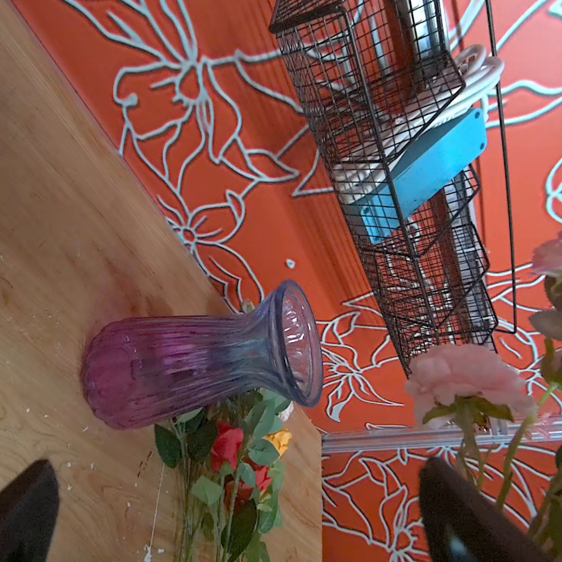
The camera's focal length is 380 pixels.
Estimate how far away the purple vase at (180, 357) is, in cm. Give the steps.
Real size ≈ 23.0 cm
Edge pixels: (82, 369), (319, 341)
Size in pixels = √((319 - 82)² + (369 - 341)²) = 239 px
Depth = focal length × real size / size in pixels = 380 × 23.0 / 239 = 36.6 cm
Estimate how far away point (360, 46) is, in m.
0.399
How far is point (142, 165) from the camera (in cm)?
55.6
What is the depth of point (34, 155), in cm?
39.8
